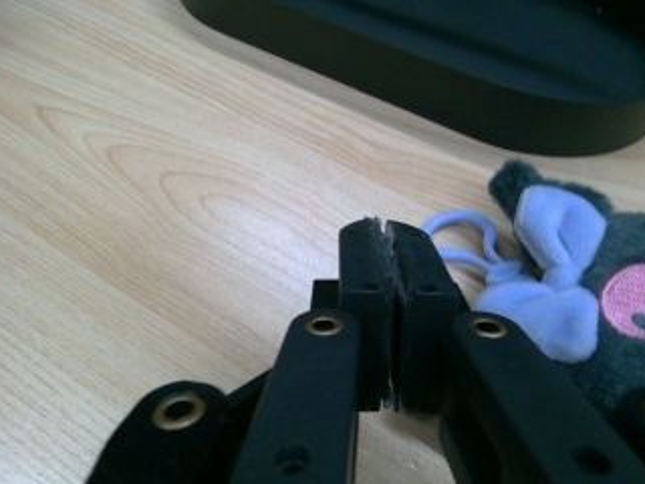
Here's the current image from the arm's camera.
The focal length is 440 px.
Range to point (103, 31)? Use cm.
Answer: About 24.1 centimetres
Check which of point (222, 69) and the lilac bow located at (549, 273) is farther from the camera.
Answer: Point (222, 69)
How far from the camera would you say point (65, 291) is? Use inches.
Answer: About 5.9 inches
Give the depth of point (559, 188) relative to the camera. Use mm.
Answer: About 123 millimetres
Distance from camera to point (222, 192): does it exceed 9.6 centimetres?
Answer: Yes
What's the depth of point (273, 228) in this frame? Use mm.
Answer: About 166 millimetres
